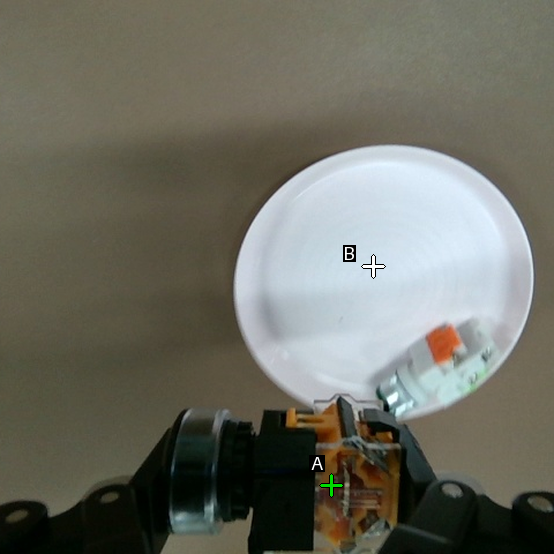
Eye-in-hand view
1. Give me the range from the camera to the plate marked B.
Approximately 288mm
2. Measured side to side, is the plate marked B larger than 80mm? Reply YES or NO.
YES
